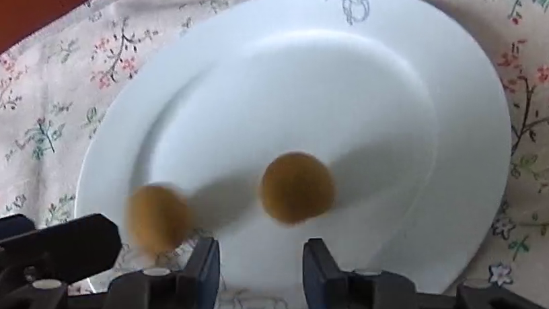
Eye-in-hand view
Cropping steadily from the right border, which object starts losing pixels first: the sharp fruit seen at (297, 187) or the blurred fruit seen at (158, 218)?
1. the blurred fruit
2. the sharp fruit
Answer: 2
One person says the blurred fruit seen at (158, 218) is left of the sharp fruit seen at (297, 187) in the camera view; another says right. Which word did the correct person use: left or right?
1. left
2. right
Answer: 1
